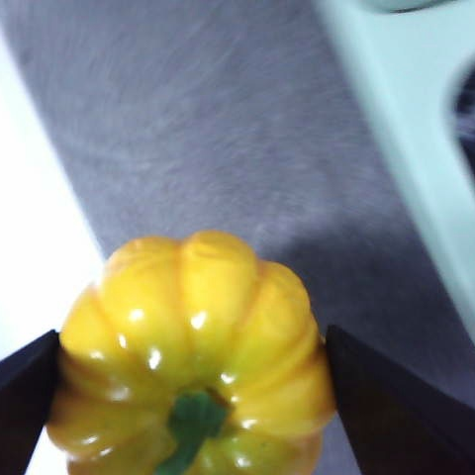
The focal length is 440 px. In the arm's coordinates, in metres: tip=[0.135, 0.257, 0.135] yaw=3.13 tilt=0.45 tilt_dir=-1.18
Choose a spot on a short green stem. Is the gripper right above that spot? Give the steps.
Short green stem: at (193, 421)
Where the gripper would land: (195, 343)
Offset right in the picture ≈ 0.004 m
Offset up in the picture ≈ -0.012 m
Picture right, in the arm's axes = (cos(yaw), sin(yaw)) = (cos(3.13), sin(3.13)) = (-1.000, 0.012)
Picture up, in the arm's axes = (-sin(yaw), cos(yaw)) = (-0.012, -1.000)
Move = offset right × picture right + offset up × picture up = 0.004 × (-1.000, 0.012) + (-0.012) × (-0.012, -1.000) = (-0.004, 0.012) m
Goal = tip + move = (0.135, 0.257) + (-0.004, 0.012) = (0.131, 0.269) m
Length of the move = √((-0.004)² + 0.012²) = 0.013 m
Lined up (within 0.02 m)? 0.013 < 0.02, so yes
